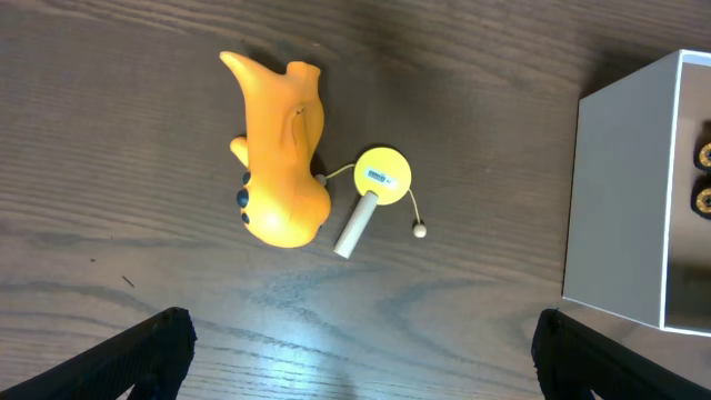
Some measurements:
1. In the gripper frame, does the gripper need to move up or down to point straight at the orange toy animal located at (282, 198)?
Down.
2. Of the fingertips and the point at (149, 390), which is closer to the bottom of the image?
The point at (149, 390).
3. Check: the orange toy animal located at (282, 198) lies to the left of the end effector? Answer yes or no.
Yes.
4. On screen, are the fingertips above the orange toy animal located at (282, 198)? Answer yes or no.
No.
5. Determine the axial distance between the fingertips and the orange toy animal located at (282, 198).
15.6 centimeters.
